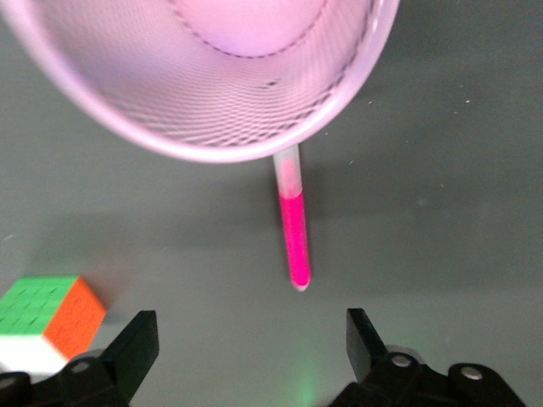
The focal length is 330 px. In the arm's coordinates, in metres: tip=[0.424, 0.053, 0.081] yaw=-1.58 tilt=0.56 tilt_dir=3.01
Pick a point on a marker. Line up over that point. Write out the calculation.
Marker: at (295, 240)
Where the gripper would land: (268, 215)
Error right in the image ≈ 0.020 m
Error up in the image ≈ -0.017 m
Image right, in the arm's axes = (cos(yaw), sin(yaw)) = (cos(-1.58), sin(-1.58)) = (-0.009, -1.000)
Image up, in the arm's axes = (-sin(yaw), cos(yaw)) = (1.000, -0.009)
Move = error right × image right + error up × image up = 0.020 × (-0.009, -1.000) + (-0.017) × (1.000, -0.009) = (-0.017, -0.020) m
New position = tip + move = (0.424, 0.053) + (-0.017, -0.020) = (0.407, 0.033) m
Distance to move = √((-0.017)² + (-0.020)²) = 0.026 m
Lined up before the move (within 0.02 m)? 0.026 ≥ 0.02, so no
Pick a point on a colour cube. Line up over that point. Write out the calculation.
Colour cube: at (50, 322)
Where the gripper would land: (268, 215)
Error right in the image ≈ -0.175 m
Error up in the image ≈ -0.082 m
Image right, in the arm's axes = (cos(yaw), sin(yaw)) = (cos(-1.58), sin(-1.58)) = (-0.009, -1.000)
Image up, in the arm's axes = (-sin(yaw), cos(yaw)) = (1.000, -0.009)
Move = error right × image right + error up × image up = -0.175 × (-0.009, -1.000) + (-0.082) × (1.000, -0.009) = (-0.080, 0.176) m
New position = tip + move = (0.424, 0.053) + (-0.080, 0.176) = (0.344, 0.229) m
Distance to move = √((-0.080)² + 0.176²) = 0.193 m
Lined up before the move (within 0.02 m)? 0.193 ≥ 0.02, so no
